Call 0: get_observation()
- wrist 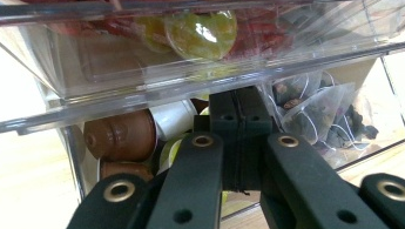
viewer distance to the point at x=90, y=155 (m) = 0.166
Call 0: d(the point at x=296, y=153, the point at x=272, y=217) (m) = 0.020
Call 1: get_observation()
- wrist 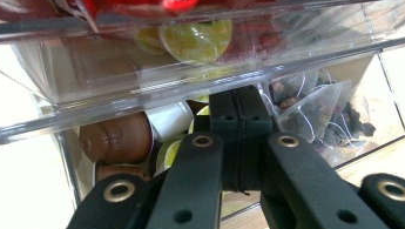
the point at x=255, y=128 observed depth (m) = 0.086
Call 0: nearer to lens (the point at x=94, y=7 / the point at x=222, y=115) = point at x=94, y=7
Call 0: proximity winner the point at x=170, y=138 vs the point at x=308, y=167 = point at x=308, y=167
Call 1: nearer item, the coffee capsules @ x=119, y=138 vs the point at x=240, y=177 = point at x=240, y=177
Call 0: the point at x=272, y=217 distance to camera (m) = 0.072
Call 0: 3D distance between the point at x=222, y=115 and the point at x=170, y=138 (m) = 0.105
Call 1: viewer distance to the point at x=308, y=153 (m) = 0.071
